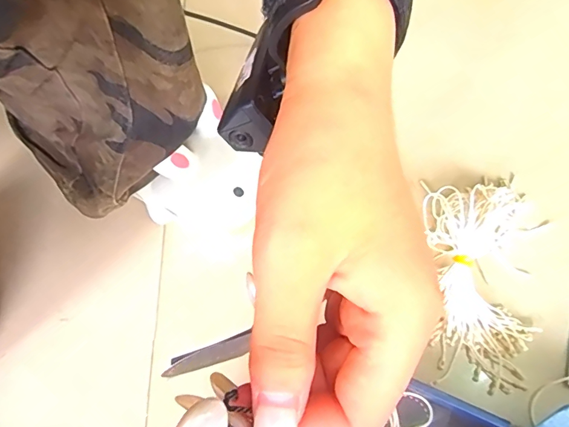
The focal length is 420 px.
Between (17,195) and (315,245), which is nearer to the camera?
(315,245)

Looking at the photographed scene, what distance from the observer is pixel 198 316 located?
14.23 inches

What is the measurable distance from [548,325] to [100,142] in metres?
0.37

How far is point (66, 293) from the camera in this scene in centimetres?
38.5

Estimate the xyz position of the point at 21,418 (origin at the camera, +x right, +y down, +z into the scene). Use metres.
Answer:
(-0.202, 0.159, 0.338)

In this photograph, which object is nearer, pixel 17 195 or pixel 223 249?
pixel 223 249

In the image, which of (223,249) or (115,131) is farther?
(223,249)

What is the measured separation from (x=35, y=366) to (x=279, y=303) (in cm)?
33.2

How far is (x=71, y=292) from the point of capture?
386mm

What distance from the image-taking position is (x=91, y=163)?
0.32m

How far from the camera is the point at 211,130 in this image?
362 mm

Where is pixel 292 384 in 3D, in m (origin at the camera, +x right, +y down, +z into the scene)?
(0.002, 0.046, 0.112)

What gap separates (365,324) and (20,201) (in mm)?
434

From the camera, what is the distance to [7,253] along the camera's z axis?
41.3cm

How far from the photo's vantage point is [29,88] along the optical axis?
10.62 inches

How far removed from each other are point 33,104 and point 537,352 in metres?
0.42

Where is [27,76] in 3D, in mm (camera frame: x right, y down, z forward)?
(-150, -81, 257)

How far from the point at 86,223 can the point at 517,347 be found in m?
0.40

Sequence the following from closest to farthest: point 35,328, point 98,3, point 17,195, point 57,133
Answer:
1. point 98,3
2. point 57,133
3. point 35,328
4. point 17,195

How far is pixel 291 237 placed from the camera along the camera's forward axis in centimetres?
10.8

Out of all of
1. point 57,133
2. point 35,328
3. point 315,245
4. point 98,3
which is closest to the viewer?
point 315,245

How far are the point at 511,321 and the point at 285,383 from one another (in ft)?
0.90

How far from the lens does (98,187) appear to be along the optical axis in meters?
0.32
